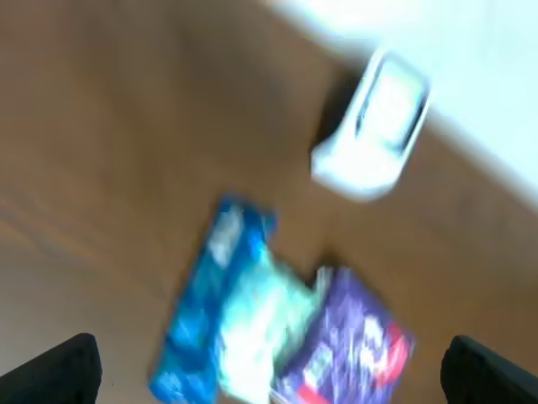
I want to know how far the blue Oreo pack is from the camera. Report lengths in centimeters.
Measured from the camera, the blue Oreo pack is 33.3 cm away.
Please, the length of the green packet in centimeters?
Measured end to end, the green packet is approximately 12.7 cm.
Estimate, in the real 3D scene, the distance from the green packet at (273, 305) to the blue Oreo pack at (185, 380). Report lengths in centimeters.
A string stretched from the green packet at (273, 305) to the blue Oreo pack at (185, 380) would measure 10.0 cm.
The green packet is how far from the camera in centimeters?
The distance between the lens and the green packet is 36.6 cm.
